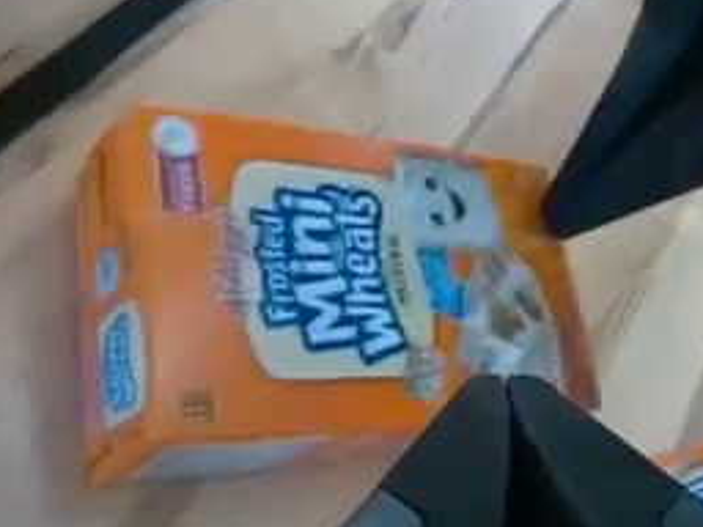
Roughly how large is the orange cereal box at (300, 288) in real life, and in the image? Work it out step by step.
Actual size ≈ 12.1 cm
Endpoints: (83, 296), (569, 280)
Size in pixels = √((569 - 83)² + (296 - 280)²) = 486 px
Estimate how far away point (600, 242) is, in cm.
32.4
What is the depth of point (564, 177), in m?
0.235
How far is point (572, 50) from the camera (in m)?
0.359
